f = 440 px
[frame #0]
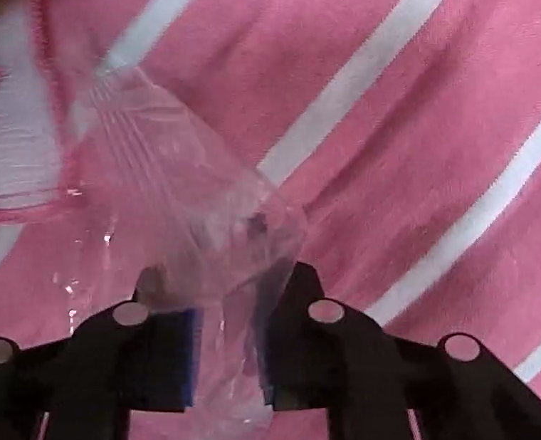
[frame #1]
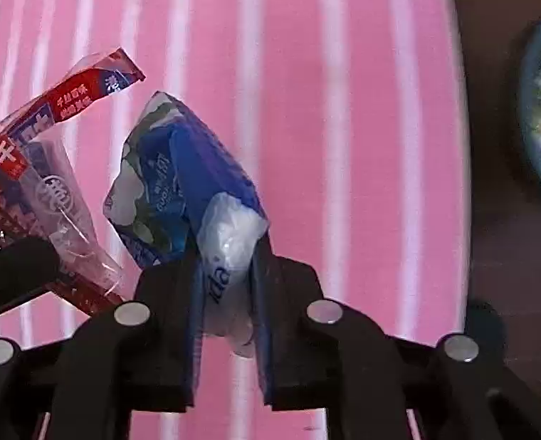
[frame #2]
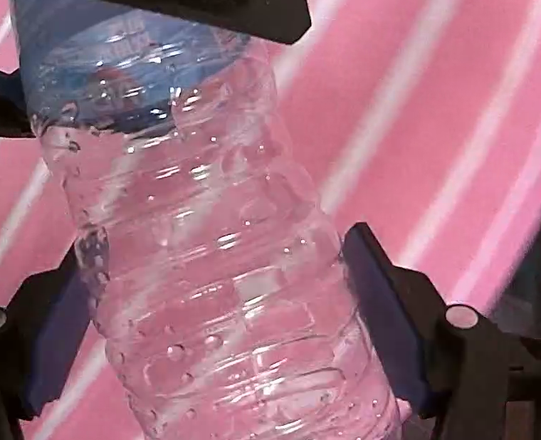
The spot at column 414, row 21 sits 23 centimeters from the camera.
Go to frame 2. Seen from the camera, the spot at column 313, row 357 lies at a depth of 12 centimeters.
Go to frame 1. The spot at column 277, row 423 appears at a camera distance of 34 centimeters.
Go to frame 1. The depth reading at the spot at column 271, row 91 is 32 centimeters.
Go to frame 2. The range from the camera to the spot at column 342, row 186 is 24 centimeters.
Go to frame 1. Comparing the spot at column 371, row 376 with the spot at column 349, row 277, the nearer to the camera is the spot at column 371, row 376.
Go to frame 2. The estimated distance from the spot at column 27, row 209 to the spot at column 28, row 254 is 3 centimeters.
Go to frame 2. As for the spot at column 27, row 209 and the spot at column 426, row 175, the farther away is the spot at column 27, row 209.
